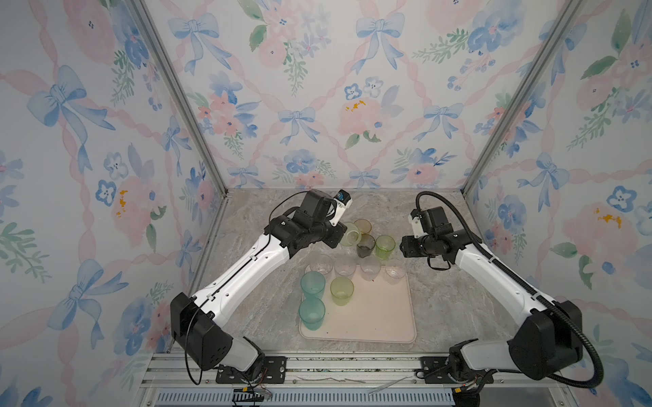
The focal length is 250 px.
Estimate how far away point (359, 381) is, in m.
0.74
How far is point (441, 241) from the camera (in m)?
0.61
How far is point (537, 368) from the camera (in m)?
0.42
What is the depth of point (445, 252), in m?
0.60
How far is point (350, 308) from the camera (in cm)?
88.6
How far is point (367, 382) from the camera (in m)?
0.74
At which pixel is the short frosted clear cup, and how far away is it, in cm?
(370, 266), 94.9 cm
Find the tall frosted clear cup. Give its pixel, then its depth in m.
(345, 265), 0.936 m
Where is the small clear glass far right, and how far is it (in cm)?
(394, 270), 94.7 cm
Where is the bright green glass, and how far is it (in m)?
(382, 246), 1.029 m
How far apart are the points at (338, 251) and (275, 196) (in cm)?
42.5
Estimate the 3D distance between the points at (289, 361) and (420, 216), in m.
0.59
